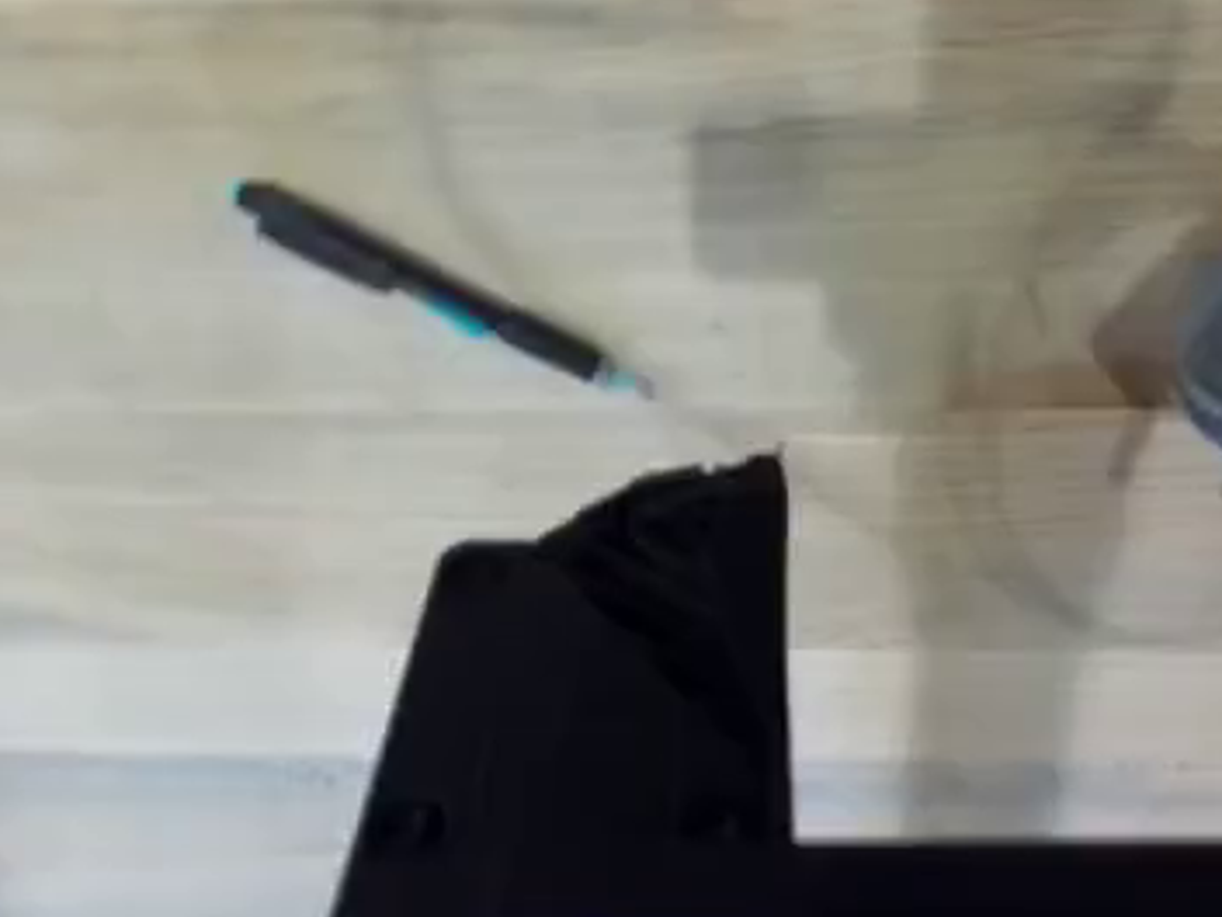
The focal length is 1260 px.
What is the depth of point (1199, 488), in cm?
43.2
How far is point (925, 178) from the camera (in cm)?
40.6
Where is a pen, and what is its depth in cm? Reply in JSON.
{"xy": [303, 227], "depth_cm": 41.2}
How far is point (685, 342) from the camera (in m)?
0.425
